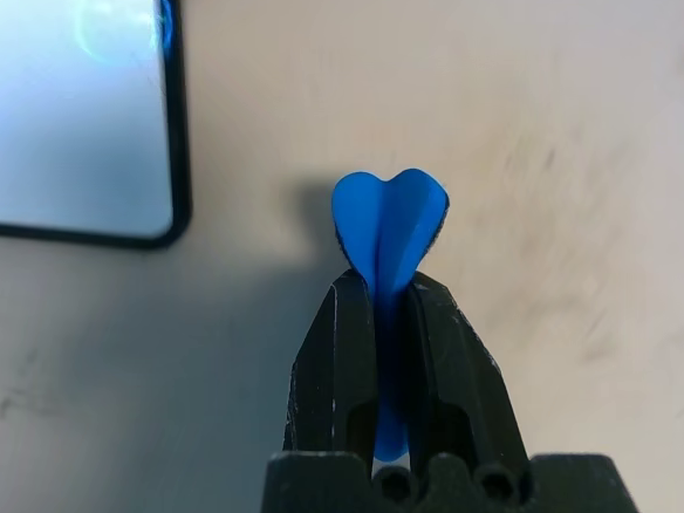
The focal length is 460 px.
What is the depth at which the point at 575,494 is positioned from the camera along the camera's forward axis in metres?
0.06

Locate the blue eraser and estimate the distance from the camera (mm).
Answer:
(389, 224), 110 mm

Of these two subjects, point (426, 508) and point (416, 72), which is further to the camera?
point (416, 72)

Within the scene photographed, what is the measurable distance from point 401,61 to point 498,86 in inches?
1.21

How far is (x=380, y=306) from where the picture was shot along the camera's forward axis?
0.11m

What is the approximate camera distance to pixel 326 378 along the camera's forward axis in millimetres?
82

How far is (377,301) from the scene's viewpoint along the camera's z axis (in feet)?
0.35

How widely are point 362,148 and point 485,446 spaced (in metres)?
0.09

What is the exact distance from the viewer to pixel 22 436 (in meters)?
0.14

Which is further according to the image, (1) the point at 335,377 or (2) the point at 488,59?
(2) the point at 488,59

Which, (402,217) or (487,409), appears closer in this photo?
(487,409)

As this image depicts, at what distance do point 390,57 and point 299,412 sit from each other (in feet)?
0.36

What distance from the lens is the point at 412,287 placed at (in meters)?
0.10

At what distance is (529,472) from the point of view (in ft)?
0.21

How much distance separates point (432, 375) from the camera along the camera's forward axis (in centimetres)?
8.2

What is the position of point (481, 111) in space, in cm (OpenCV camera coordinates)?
(4.3, -4.4, 13.9)

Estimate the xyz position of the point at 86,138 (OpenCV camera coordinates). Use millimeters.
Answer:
(-71, -33, 128)
